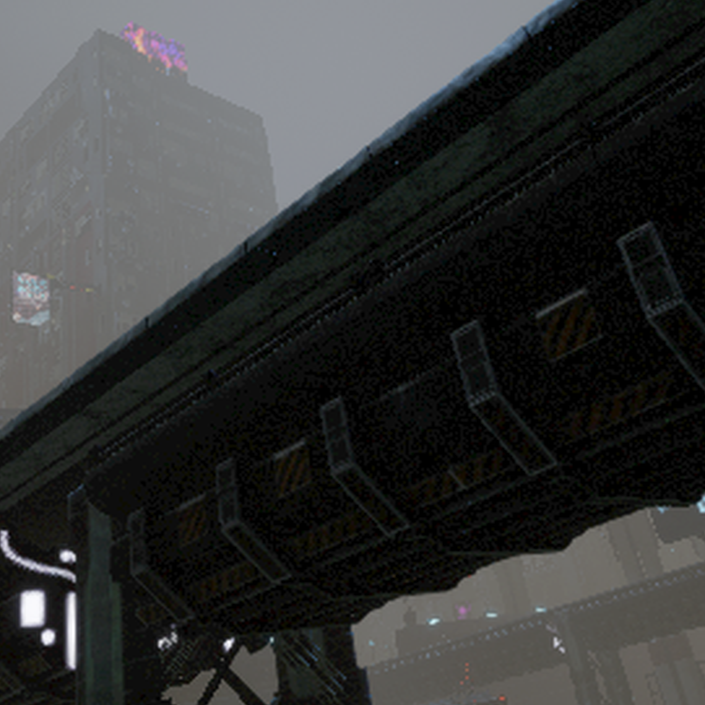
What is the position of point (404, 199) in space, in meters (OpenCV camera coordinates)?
(0.37, -1.10, 5.70)

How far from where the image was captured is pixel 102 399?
785 centimetres

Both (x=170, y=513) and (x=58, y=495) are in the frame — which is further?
(x=58, y=495)

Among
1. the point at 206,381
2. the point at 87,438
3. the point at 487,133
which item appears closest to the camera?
the point at 487,133

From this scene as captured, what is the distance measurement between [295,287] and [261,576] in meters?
2.50

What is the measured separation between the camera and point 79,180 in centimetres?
6244

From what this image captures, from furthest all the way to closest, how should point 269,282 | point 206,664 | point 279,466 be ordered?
point 206,664 > point 279,466 > point 269,282

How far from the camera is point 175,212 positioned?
64.1 metres

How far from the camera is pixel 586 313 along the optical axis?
16.5ft

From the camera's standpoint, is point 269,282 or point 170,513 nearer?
point 269,282

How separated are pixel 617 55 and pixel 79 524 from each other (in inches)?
303

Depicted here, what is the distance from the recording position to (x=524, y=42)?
4290 mm

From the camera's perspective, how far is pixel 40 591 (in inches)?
386

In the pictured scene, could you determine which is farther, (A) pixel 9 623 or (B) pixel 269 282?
(A) pixel 9 623

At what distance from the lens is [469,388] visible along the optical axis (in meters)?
5.46

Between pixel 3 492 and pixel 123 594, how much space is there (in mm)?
2006

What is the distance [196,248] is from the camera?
6407cm

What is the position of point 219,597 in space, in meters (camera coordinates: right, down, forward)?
(-1.16, 2.12, 8.01)

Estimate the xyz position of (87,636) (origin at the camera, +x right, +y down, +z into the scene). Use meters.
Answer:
(-2.66, 2.78, 9.22)

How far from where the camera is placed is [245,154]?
252 ft

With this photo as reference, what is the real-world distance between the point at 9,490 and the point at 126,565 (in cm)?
228

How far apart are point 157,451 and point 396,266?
3.07 m

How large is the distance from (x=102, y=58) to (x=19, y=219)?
15.1 meters
